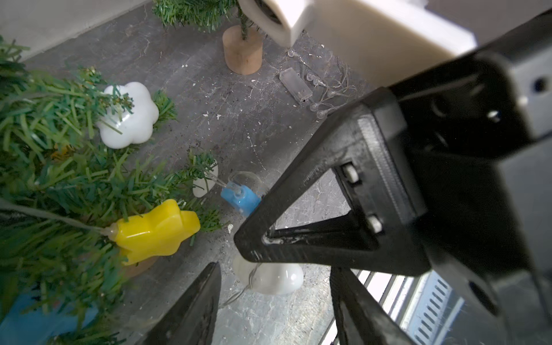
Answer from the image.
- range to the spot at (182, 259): 282 mm
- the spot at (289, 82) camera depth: 419 mm
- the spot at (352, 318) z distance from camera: 78 mm
